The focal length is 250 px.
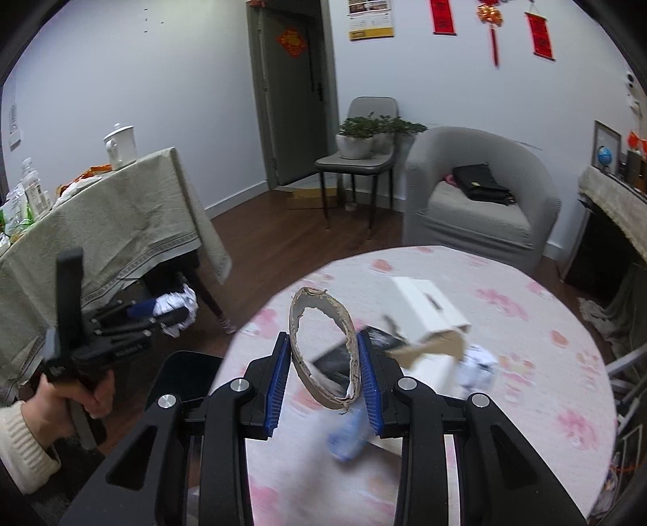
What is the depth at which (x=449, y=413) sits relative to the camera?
0.204 ft

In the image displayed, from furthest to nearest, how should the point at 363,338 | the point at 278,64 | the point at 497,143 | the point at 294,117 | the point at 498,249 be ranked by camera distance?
1. the point at 294,117
2. the point at 278,64
3. the point at 497,143
4. the point at 498,249
5. the point at 363,338

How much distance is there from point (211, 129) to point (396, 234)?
1656 millimetres

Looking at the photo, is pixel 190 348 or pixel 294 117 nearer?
pixel 190 348

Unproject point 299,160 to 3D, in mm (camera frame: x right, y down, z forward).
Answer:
(-255, -1232, 2502)

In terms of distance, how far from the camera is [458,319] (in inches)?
8.44

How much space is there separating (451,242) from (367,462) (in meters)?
1.014

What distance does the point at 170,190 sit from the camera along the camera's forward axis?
52.5 cm

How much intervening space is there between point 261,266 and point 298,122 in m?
1.832

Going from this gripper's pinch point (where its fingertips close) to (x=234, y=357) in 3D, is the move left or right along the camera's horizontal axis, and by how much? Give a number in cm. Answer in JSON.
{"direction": "left", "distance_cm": 9.7}

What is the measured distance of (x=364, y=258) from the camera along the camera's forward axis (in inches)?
14.57

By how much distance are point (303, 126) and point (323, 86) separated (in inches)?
24.18

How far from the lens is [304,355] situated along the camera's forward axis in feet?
0.802

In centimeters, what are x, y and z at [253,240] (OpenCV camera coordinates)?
(-44.8, -21.0, 154.1)

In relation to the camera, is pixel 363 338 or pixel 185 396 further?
pixel 185 396

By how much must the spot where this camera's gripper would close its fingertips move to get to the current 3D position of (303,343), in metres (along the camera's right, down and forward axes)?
(-0.022, 0.038, 0.127)

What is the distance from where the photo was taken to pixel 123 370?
2.529 ft

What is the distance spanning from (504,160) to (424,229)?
66.4 centimetres

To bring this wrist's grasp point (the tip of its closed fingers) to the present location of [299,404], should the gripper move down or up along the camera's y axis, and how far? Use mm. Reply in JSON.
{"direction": "down", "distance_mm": 81}

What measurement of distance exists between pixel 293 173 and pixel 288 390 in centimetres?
258.5

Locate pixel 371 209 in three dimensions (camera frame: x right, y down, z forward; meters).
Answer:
(0.268, -0.355, 1.334)

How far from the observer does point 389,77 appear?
1181 mm

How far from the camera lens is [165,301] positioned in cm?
25.2

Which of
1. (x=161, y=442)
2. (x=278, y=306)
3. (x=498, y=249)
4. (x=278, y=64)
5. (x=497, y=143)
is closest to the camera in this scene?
(x=161, y=442)

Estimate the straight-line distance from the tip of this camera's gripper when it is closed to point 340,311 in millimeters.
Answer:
19

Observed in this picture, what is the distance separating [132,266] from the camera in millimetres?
508

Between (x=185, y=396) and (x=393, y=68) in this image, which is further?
(x=393, y=68)
